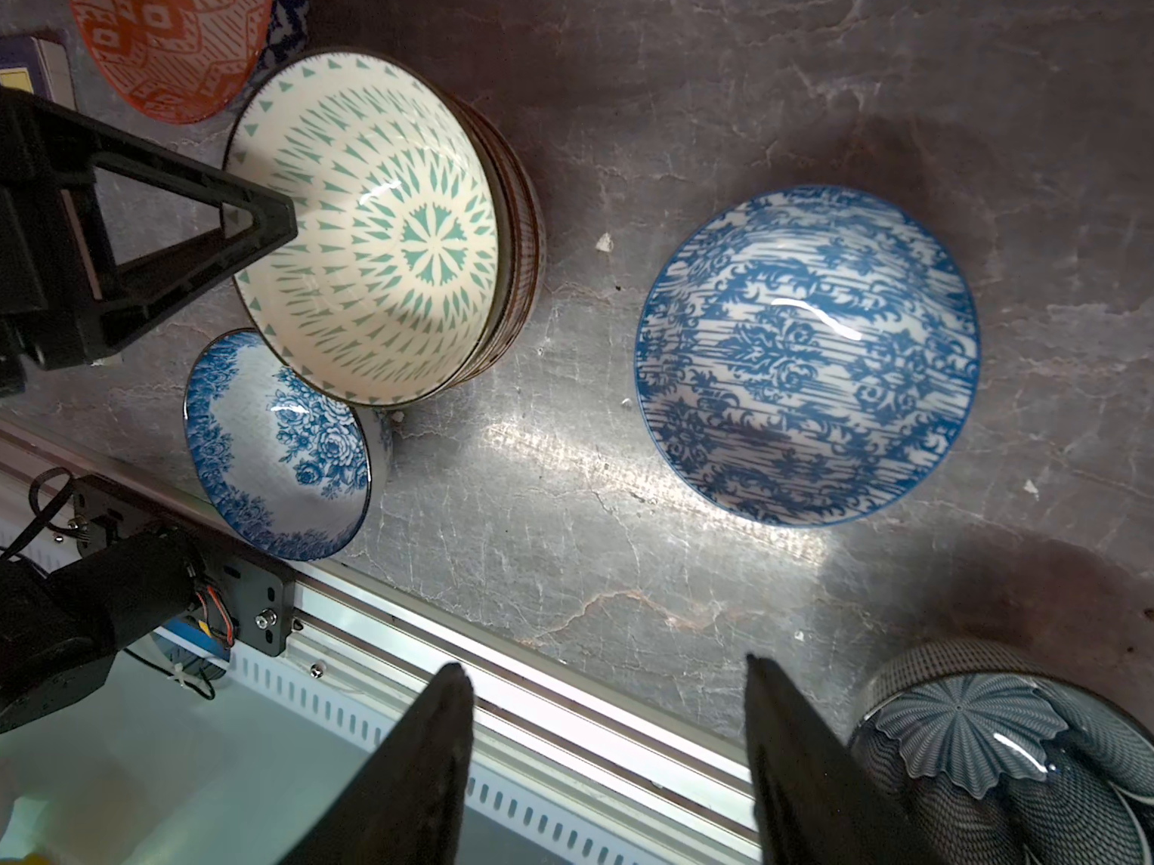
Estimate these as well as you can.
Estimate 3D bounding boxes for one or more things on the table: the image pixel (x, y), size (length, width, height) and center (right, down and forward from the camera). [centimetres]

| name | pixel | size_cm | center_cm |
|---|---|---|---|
| blue floral bowl | [808, 356] | [11.6, 11.5, 5.4] | [8.9, -3.1, 21.0] |

